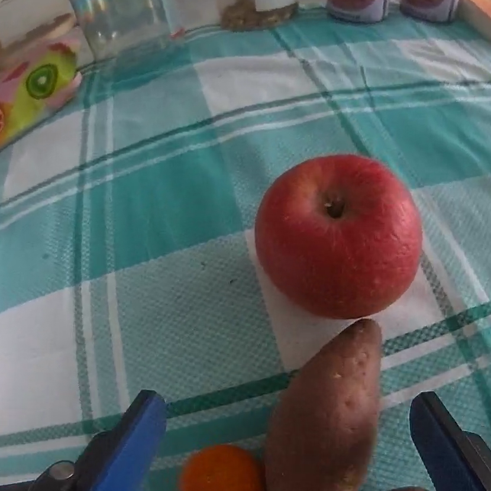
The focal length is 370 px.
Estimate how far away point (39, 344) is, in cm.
16.5
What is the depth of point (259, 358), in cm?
15.8
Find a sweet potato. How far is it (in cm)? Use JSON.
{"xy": [327, 438], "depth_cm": 10.0}
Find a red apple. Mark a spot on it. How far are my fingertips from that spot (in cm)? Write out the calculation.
Where the fingertips would meet: at (286, 392), depth ≈ 13.1 cm
Red apple: at (338, 234), depth ≈ 12.0 cm
Ahead = object depth − fingertip depth = 12.0 − 13.1 = -1.1 cm
Right of the fingertips ≈ 1.7 cm
Down from the fingertips ≈ -5.6 cm
Total distance = √(ahead² + right² + down²) = √((-1.1)² + 1.7² + (-5.6)²) = 6.0 cm
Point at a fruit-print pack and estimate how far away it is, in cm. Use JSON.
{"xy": [22, 95], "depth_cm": 22.0}
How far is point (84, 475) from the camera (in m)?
0.067
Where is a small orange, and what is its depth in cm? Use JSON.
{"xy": [222, 487], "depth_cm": 11.5}
